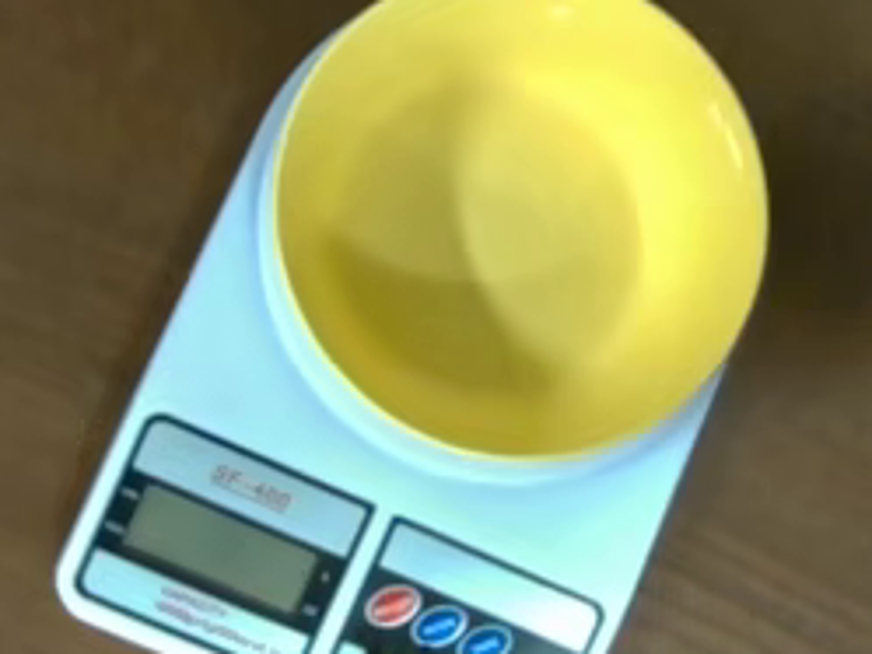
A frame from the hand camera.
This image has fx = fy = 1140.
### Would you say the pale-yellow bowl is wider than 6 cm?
yep

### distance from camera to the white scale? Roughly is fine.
It's 32 cm away.

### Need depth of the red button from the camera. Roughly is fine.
Looks like 32 cm.

